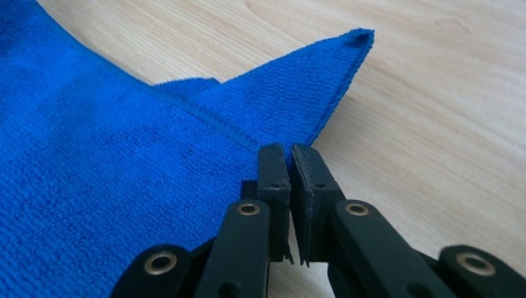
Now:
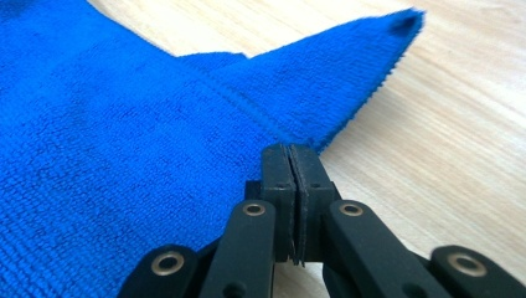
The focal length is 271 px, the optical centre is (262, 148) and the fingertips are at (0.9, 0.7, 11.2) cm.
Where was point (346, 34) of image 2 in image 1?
[305, 55]
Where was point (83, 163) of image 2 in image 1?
[64, 189]
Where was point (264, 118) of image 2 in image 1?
[237, 133]
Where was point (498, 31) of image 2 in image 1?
[450, 42]
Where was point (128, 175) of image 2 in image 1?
[108, 197]
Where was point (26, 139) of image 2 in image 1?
[12, 175]
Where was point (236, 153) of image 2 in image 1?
[209, 164]
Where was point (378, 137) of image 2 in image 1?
[341, 149]
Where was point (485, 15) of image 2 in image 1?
[438, 27]
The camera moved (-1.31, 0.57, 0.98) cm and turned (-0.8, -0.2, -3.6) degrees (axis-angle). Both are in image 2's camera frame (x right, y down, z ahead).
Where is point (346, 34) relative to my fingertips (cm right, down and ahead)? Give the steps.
In image 1: (305, 55)
Lens distortion: small
Without the rotation = (305, 55) rotated by (0.8, 0.2, 3.6) degrees = (312, 54)
Shift in x = 312 - 346 = -34 px
Pixels from centre = 312 - 262 = 50 px
Depth = (focal length × move right - pixels from centre × move ahead) / shift = (271 × (-1.31) - 50 × 0.98) / (-34) = (-355.01 - 49) / (-34) = -404.01 / (-34) = 11.9 cm
Right of the camera = (x - centre x) × depth / focal length = (346 - 262) × 11.9 / 271 = 3.7 cm
Down from the camera = (y - centre y) × depth / focal length = (34 - 148) × 11.9 / 271 = -5.0 cm
From the fingertips = (right, down, depth) - fingertips = (3.7, -5.0, 11.9) - (0.9, 0.7, 11.2) = (2.8, -5.7, 0.7) cm
Between the fingers? no
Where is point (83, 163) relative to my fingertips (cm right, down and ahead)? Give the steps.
In image 1: (64, 189)
Lens distortion: small, but the parallax is too slight for a reliable depth
Estimated depth ≈ 10.0 cm
Right of the camera = (x - centre x) × depth / focal length = (83 - 262) × 10.0 / 271 = -6.6 cm
Down from the camera = (y - centre y) × depth / focal length = (163 - 148) × 10.0 / 271 = 0.6 cm
From the fingertips = (right, down, depth) - fingertips = (-6.6, 0.6, 10.0) - (0.9, 0.7, 11.2) = (-7.5, -0.1, -1.2) cm
Between the fingers? no
